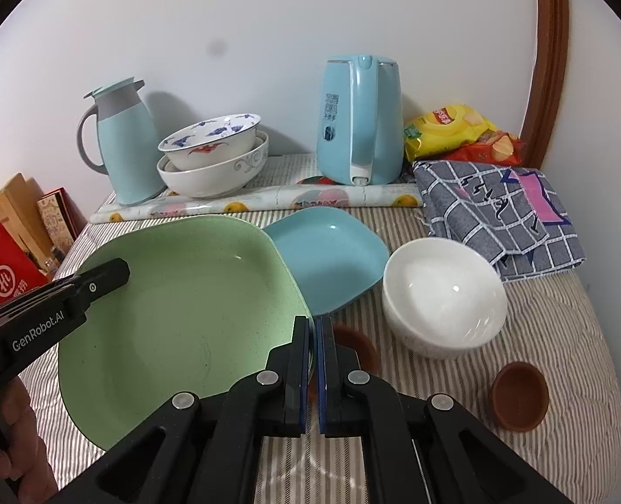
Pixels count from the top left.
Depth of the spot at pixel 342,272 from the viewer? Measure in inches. About 11.5 inches
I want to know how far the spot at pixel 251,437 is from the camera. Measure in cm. About 5.0 centimetres
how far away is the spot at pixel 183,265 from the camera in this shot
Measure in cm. About 16.8 centimetres
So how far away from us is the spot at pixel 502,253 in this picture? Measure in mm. About 231 millimetres
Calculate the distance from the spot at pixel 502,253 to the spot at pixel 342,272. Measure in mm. About 180 millimetres
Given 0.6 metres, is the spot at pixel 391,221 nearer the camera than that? Yes
